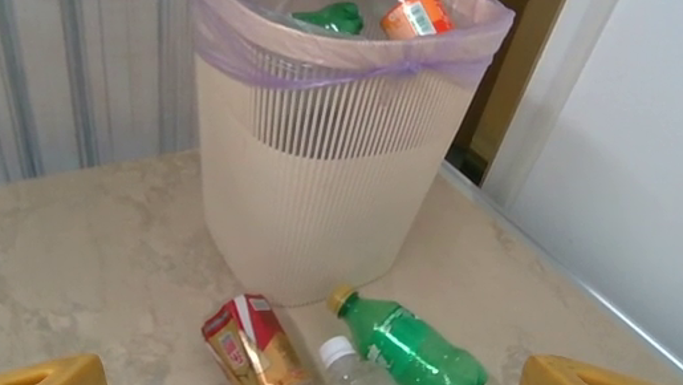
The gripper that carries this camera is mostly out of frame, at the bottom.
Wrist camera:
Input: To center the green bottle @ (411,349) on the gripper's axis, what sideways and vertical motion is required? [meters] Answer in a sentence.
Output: The gripper should go 0.088 m to the right and 0.265 m down.
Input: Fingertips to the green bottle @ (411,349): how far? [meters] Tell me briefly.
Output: Distance from the fingertips to the green bottle @ (411,349): 0.400 m.
